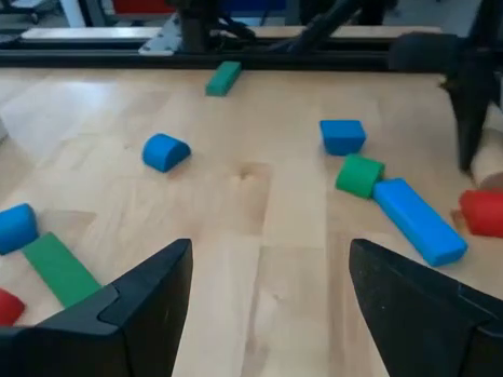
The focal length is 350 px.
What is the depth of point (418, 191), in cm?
28.9
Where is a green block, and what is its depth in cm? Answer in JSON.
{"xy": [71, 282], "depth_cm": 22.5}
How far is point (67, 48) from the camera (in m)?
0.559
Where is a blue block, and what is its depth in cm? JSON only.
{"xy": [433, 237], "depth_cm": 23.5}
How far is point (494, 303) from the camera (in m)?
0.064
